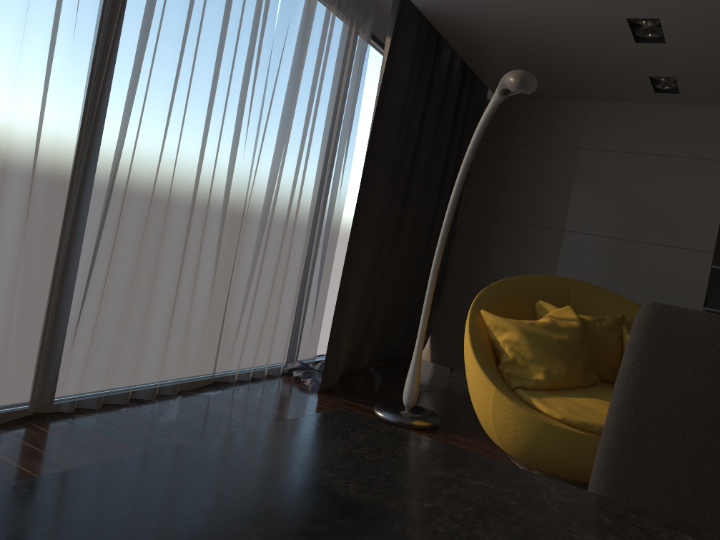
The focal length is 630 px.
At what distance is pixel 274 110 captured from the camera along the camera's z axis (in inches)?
148

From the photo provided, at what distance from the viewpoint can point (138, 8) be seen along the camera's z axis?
2.77 meters

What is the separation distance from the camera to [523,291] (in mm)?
3633

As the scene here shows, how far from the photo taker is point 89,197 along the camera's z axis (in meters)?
2.78

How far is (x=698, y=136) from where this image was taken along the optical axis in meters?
4.57

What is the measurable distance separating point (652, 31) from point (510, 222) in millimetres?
2183

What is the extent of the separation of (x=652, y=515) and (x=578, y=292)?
10.9 feet

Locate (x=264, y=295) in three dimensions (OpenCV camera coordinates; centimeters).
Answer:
(-58, 16, 396)

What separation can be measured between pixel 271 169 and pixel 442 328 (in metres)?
2.68

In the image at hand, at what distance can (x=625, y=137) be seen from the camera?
4863 millimetres

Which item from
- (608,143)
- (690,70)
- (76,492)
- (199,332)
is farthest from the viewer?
(608,143)

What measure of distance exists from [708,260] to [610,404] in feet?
13.6

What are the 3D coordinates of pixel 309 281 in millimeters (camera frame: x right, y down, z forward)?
(-348, 79, 4439)

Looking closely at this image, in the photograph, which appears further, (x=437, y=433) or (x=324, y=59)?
(x=324, y=59)

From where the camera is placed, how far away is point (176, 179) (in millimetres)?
3213

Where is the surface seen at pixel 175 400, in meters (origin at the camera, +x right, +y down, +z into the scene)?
(-0.94, 0.67, 3.35)

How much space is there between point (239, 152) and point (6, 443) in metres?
1.77

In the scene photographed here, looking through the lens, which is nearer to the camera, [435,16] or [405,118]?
[435,16]

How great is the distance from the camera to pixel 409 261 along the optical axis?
16.6 ft

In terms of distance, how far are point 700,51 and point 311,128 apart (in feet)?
8.01

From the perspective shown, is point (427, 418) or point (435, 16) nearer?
point (427, 418)

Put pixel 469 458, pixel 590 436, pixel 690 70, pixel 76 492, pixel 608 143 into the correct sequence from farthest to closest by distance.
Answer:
pixel 608 143 → pixel 690 70 → pixel 590 436 → pixel 469 458 → pixel 76 492

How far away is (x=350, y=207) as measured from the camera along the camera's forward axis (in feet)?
15.9
